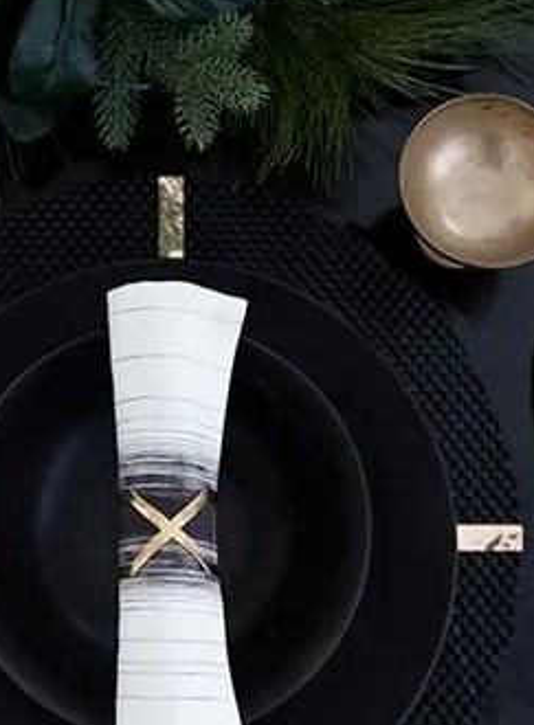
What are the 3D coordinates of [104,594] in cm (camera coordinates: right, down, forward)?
(-7, 9, 58)

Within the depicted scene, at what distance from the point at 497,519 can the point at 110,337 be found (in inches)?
7.1

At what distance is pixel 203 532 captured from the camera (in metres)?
0.52

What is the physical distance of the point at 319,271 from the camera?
0.60 m

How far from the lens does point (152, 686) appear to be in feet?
1.65

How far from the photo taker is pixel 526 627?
60cm

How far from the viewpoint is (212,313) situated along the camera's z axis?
0.53 meters

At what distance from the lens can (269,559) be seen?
58 centimetres

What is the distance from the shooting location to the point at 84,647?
0.57m

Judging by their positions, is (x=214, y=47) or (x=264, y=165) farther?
(x=264, y=165)

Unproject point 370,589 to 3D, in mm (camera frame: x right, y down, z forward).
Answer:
(39, 87, 572)

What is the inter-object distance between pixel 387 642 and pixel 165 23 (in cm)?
25

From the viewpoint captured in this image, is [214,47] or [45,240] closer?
[214,47]

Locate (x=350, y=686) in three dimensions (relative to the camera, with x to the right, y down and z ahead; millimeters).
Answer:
(31, 123, 566)

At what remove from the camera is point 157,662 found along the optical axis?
1.65 ft

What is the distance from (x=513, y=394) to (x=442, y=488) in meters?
0.06

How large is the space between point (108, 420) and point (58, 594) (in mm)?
71

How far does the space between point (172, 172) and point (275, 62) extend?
77mm

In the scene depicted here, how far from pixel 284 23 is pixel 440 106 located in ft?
0.24

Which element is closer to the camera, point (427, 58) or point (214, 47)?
point (214, 47)

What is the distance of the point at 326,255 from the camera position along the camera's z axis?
598 mm
